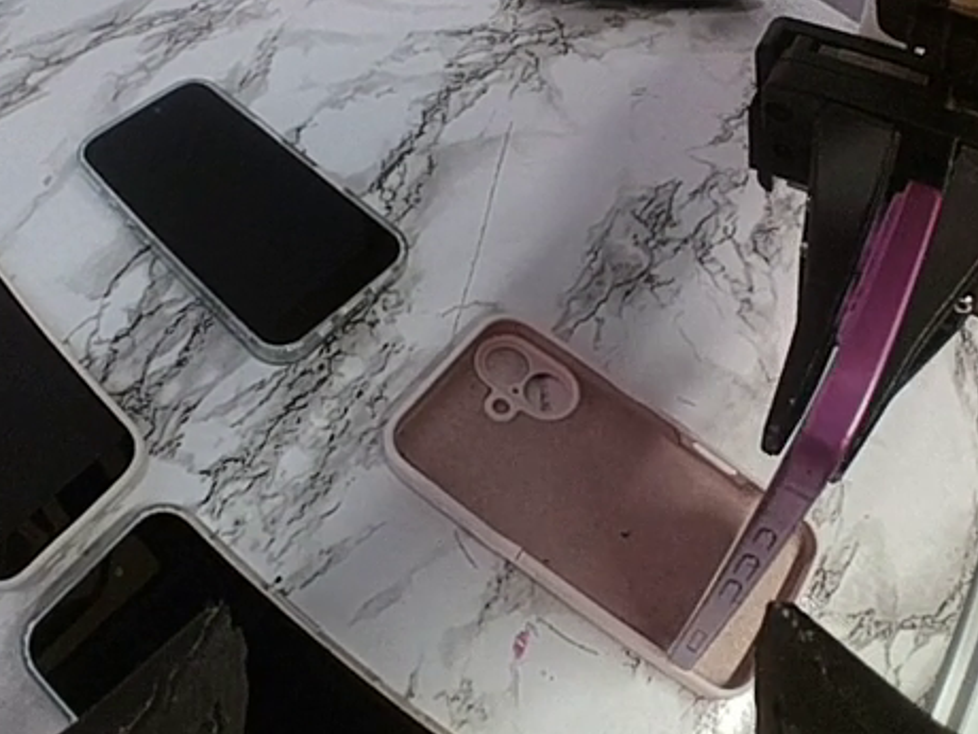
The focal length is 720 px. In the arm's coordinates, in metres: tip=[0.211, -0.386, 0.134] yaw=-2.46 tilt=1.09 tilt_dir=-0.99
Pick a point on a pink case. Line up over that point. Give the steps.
Pink case: at (517, 441)
Going straight down, the gripper lands at: (425, 703)
Gap right in the picture ≈ 0.029 m
Gap up in the picture ≈ 0.090 m
Picture right, in the arm's axes = (cos(yaw), sin(yaw)) = (cos(-2.46), sin(-2.46)) = (-0.777, -0.630)
Picture up, in the arm's axes = (-sin(yaw), cos(yaw)) = (0.630, -0.777)
Move = gap right · picture right + gap up · picture up = 0.029 · (-0.777, -0.630) + 0.090 · (0.630, -0.777) = (0.034, -0.088) m
Goal = tip + move = (0.211, -0.386) + (0.034, -0.088) = (0.245, -0.474) m
Length of the move = √(0.034² + (-0.088)²) = 0.094 m
Lined up to begin with (within 0.02 m)? 0.094 ≥ 0.02, so no
